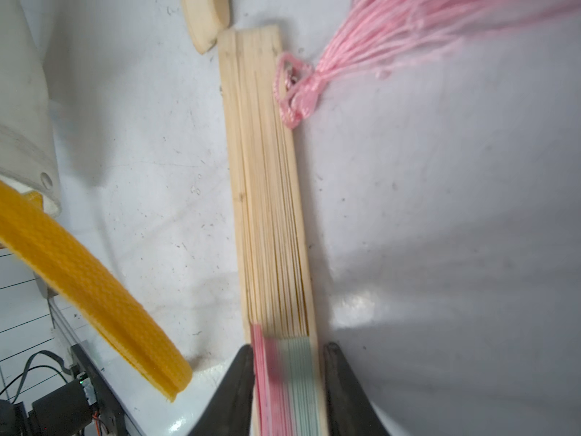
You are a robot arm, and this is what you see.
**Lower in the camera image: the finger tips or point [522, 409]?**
Point [522, 409]

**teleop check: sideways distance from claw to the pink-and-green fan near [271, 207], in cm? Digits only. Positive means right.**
-0.8

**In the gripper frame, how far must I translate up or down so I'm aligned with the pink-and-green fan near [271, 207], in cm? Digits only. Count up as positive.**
5.0

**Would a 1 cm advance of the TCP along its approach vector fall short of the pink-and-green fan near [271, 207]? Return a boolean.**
True

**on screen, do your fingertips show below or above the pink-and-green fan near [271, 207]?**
Below

